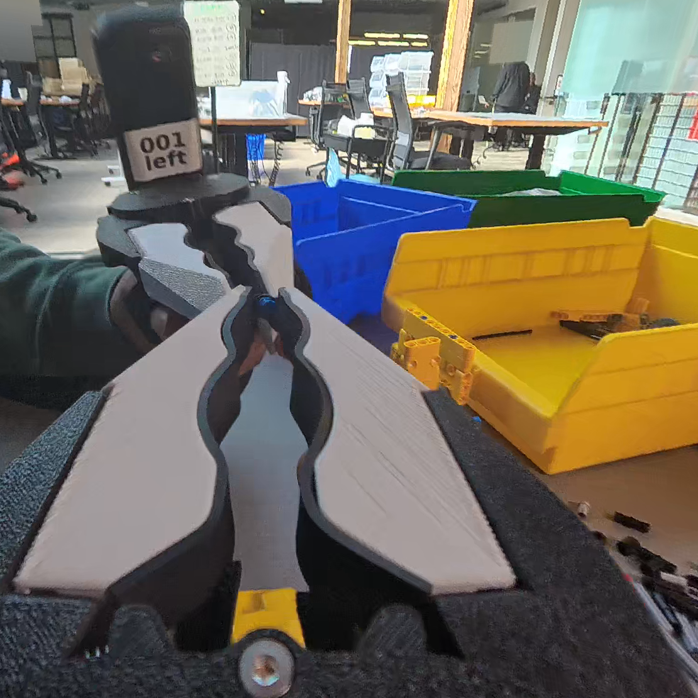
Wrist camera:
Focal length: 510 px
The real-world distance between point (x=613, y=469) and the blue bin at (x=361, y=247) is approximately 10.2 in.
The range from the camera to point (x=613, y=469) is 13.7 in.
Seen from the camera, of the blue bin at (x=361, y=247) and point (x=260, y=266) the further one is the blue bin at (x=361, y=247).
Seen from the camera, of point (x=251, y=397) and point (x=421, y=80) the further one is point (x=421, y=80).
Of point (x=449, y=233) and point (x=82, y=310), the camera is closer to point (x=82, y=310).
From the viewpoint of this photo, point (x=693, y=29) is 177.9 in away.
